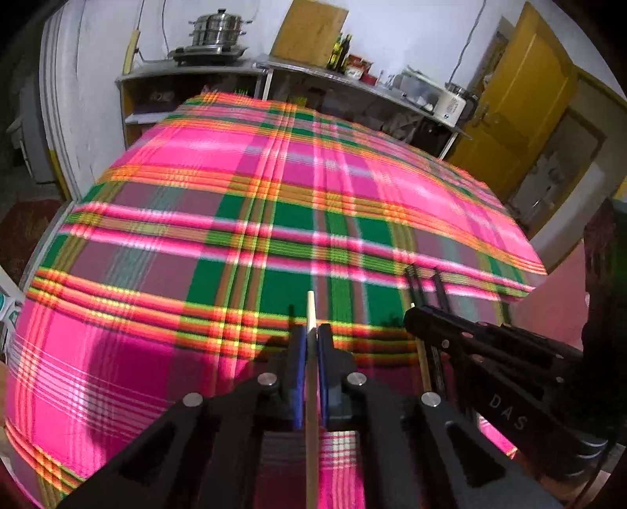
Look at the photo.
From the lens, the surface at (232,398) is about 68 mm away.
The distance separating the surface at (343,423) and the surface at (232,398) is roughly 37 mm.
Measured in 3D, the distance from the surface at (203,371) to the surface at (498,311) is 295 mm.
